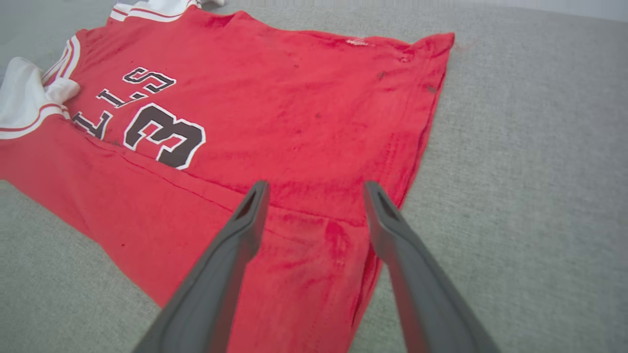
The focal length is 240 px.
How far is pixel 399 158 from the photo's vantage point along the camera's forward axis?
0.506 feet

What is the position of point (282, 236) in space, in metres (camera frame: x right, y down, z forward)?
(-0.018, 0.039, 0.143)

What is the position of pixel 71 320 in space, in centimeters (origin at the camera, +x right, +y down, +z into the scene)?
(-16.0, 9.9, 14.7)

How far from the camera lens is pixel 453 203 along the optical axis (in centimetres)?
14.1

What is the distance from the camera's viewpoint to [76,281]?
0.516ft

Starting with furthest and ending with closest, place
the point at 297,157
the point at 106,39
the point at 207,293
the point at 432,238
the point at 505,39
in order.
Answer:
the point at 106,39
the point at 505,39
the point at 297,157
the point at 432,238
the point at 207,293

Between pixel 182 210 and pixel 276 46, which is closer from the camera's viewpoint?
pixel 182 210

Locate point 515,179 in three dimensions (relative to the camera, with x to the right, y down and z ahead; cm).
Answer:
(12.6, 0.5, 14.4)

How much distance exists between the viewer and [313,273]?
0.428 feet

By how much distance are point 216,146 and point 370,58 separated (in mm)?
149

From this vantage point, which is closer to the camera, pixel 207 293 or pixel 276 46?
pixel 207 293

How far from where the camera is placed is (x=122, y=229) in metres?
0.155

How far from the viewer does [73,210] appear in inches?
6.73

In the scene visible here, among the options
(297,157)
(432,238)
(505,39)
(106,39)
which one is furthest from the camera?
(106,39)

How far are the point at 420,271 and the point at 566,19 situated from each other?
0.329m

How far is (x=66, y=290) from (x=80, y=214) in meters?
0.054

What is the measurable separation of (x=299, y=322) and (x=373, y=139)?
120 millimetres

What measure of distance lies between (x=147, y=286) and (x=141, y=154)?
101 millimetres

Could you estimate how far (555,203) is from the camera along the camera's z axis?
13.4cm

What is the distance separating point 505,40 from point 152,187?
31.7 cm

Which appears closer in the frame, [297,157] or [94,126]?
[297,157]

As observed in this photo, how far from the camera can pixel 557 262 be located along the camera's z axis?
121 millimetres

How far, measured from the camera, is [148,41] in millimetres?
278
